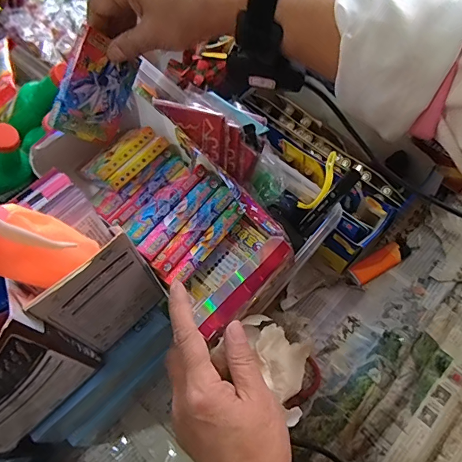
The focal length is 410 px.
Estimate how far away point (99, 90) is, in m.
0.370
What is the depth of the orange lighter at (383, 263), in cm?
50.7
